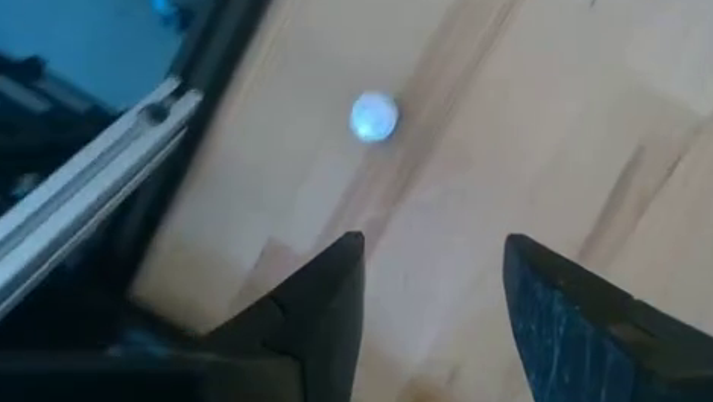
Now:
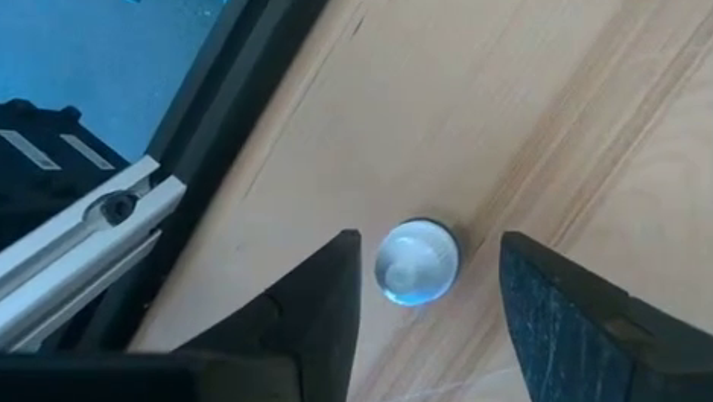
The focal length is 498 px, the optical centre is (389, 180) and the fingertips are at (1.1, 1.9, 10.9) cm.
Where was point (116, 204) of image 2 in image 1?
[151, 112]
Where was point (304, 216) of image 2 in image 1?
[292, 106]
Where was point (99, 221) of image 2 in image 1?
[144, 124]
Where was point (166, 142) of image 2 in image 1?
[183, 65]
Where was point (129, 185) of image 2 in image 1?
[160, 98]
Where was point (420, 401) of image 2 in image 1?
[372, 221]
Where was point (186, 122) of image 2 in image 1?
[197, 50]
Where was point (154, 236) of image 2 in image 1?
[183, 131]
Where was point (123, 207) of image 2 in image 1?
[157, 114]
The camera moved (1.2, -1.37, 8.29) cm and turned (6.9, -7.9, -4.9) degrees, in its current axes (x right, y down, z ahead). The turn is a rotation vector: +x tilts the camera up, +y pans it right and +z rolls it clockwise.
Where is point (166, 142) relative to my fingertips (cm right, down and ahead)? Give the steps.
Same point in image 1: (183, 65)
Lens distortion: small
With the camera's turn undone = (183, 65) rotated by (-6.9, 7.9, 4.9) degrees = (270, 117)
Disparity in x = 270 - 166 = 104 px
Pixels from centre = 270 - 389 = -119 px
Depth = (focal length · move right - pixels from centre · move ahead) / disparity = (498 · 1.2 - (-119) · 8.29) / 104 = (597.6 - (-986.51)) / 104 = 1584.11 / 104 = 15.2 cm
Right of the camera = (x - centre x) · depth / focal length = (166 - 389) · 15.2 / 498 = -6.8 cm
Down from the camera = (y - centre y) · depth / focal length = (142 - 180) · 15.2 / 498 = -1.2 cm
From the fingertips = (right, down, depth) - fingertips = (-6.8, -1.2, 15.2) - (1.1, 1.9, 10.9) = (-7.9, -3.1, 4.3) cm
Would closing now pinch that exact spot? no
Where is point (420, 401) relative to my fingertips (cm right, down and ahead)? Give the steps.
Same point in image 1: (372, 221)
Lens distortion: small
With the camera's turn undone = (372, 221) rotated by (-6.9, 7.9, 4.9) degrees = (435, 284)
Disparity in y = 284 - 401 = -117 px
Pixels from centre = 284 - 180 = 104 px
Depth = (focal length · move down - pixels from centre · move ahead) / disparity = (498 · (-1.37) - 104 · 8.29) / (-117) = (-682.26 - 862.16) / (-117) = -1544.42 / (-117) = 13.2 cm
Right of the camera = (x - centre x) · depth / focal length = (420 - 389) · 13.2 / 498 = 0.8 cm
Down from the camera = (y - centre y) · depth / focal length = (401 - 180) · 13.2 / 498 = 5.9 cm
From the fingertips = (right, down, depth) - fingertips = (0.8, 5.9, 13.2) - (1.1, 1.9, 10.9) = (-0.3, 4.0, 2.3) cm
Would closing now pinch that exact spot? no
